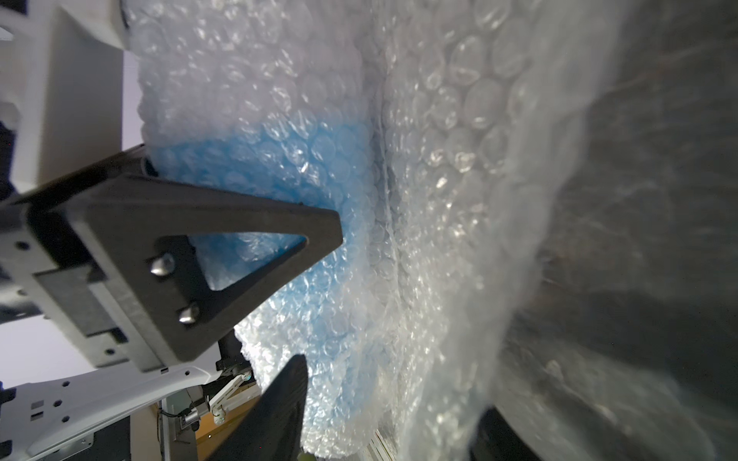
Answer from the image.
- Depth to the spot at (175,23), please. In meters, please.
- 0.081 m
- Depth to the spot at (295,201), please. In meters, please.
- 0.102 m
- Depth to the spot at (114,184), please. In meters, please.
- 0.077 m
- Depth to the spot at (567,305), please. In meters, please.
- 0.072 m
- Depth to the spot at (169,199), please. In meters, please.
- 0.079 m
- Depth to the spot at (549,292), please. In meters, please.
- 0.075 m
